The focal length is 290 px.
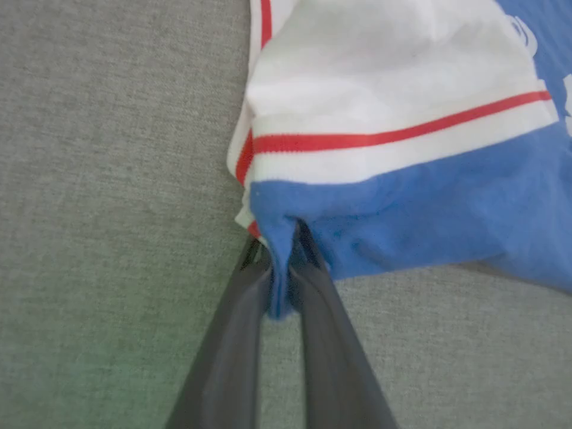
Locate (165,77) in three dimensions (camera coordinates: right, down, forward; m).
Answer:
(-0.045, -0.051, 0.103)

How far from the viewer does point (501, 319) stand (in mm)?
133

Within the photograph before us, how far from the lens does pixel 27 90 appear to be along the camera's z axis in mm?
89

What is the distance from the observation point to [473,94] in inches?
4.92

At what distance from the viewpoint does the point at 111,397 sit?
0.286 feet

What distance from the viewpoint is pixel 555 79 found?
0.174 m

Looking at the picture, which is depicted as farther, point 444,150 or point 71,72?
point 444,150

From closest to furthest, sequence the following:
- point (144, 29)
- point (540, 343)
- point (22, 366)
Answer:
point (22, 366) < point (144, 29) < point (540, 343)

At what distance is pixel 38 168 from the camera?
3.44 inches

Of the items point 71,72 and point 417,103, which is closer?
point 71,72

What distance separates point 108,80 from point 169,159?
0.036m

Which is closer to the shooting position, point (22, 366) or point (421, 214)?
point (22, 366)

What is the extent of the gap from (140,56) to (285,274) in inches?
3.73

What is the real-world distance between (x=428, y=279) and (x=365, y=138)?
64 mm

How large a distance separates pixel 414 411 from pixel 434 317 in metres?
0.037

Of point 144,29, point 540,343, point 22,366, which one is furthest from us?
point 540,343

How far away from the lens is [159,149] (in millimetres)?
99

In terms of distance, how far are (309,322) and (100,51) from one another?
0.378 feet

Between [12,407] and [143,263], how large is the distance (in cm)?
5.6

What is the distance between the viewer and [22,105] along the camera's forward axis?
8.8cm

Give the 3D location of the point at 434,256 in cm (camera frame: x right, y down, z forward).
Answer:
(5.7, 1.6, 11.4)

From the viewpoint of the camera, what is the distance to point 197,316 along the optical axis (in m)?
0.097

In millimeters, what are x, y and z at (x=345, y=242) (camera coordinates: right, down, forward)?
(22, 10, 107)
